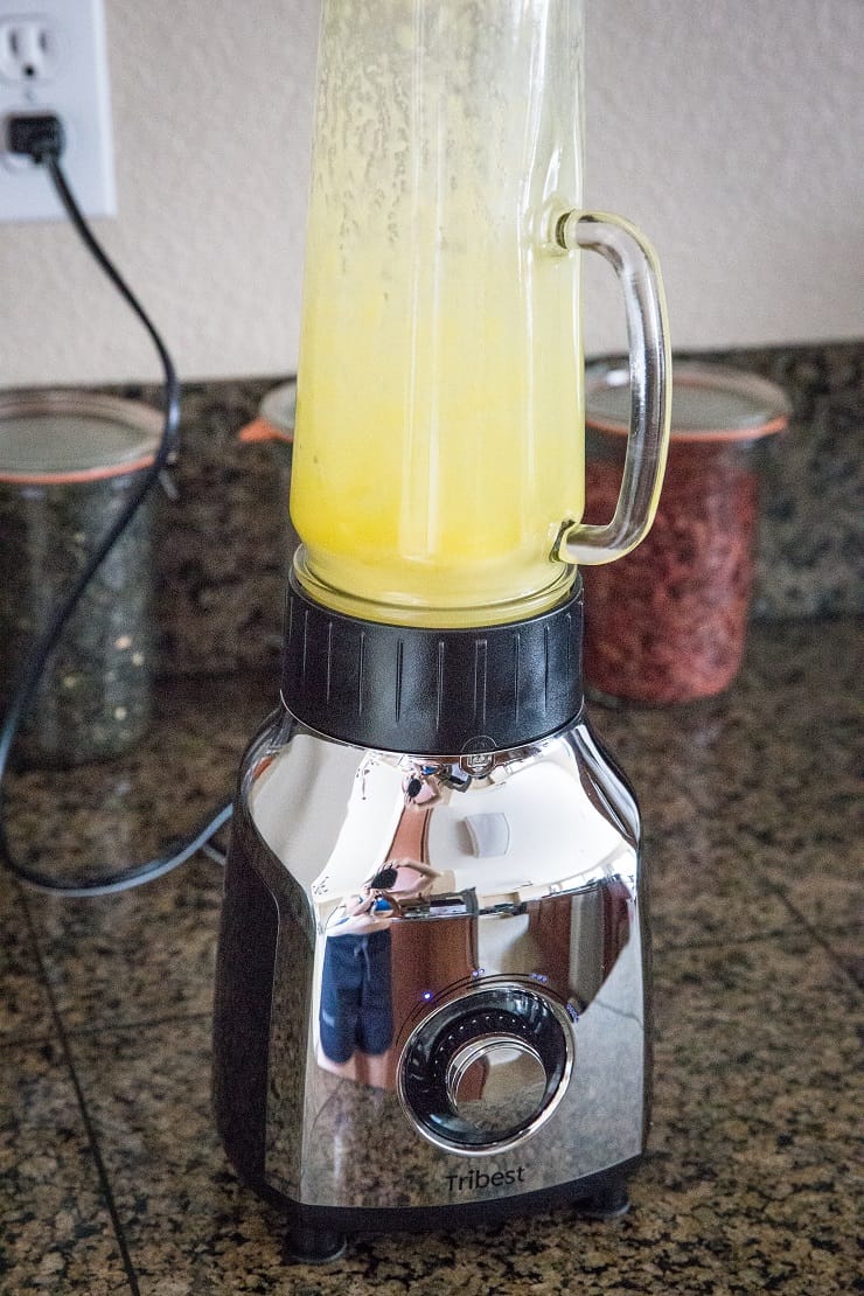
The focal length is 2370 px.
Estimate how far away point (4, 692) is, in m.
1.100
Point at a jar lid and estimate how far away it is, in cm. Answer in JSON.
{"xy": [691, 402], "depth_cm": 116.2}
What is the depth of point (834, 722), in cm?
119.5
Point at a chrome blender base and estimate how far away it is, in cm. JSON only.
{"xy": [432, 966], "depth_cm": 79.4}
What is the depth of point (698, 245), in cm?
119.6
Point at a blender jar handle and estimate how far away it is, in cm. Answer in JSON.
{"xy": [642, 385], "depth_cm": 77.1}
